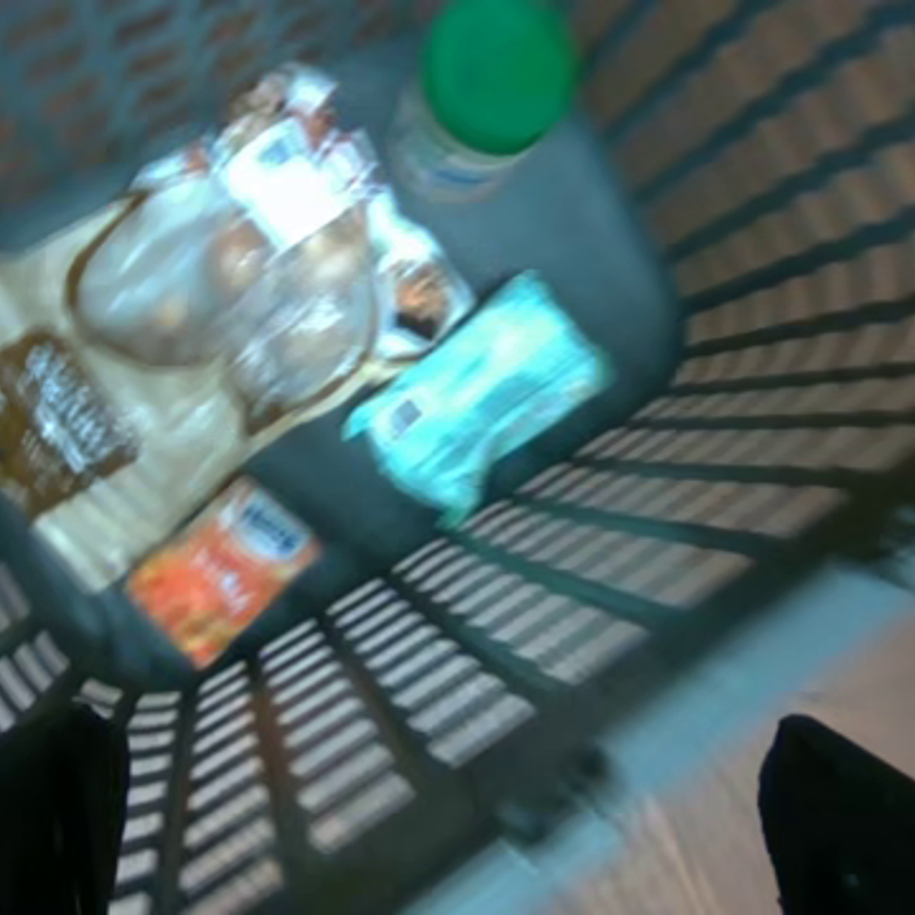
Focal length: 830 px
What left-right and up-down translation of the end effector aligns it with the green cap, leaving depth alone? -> Just 2.6 cm right and 6.9 cm up.
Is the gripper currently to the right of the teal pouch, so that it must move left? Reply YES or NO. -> NO
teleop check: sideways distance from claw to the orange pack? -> Estimate: 9.5 cm left.
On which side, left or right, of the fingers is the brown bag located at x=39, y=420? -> Left for the brown bag.
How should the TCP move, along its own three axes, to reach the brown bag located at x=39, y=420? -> You'd move 17.1 cm left, 6.9 cm down and 25.6 cm forward.
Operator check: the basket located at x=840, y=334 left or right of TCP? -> Hmm, right.
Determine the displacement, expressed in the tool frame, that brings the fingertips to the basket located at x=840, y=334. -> Measured from the fingertips in the gripper's frame, the basket located at x=840, y=334 lies 16.8 cm right, 3.1 cm down and 25.8 cm forward.
